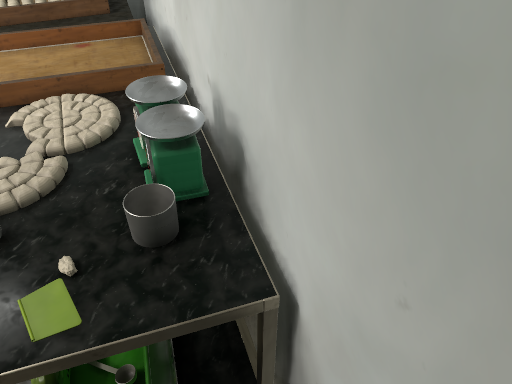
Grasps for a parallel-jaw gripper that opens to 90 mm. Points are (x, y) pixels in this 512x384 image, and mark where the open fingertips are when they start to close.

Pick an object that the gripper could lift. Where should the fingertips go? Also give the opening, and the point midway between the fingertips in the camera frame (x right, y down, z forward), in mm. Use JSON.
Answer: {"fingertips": [[54, 273], [79, 261]], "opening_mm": 51, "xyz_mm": [-386, 154, 876]}

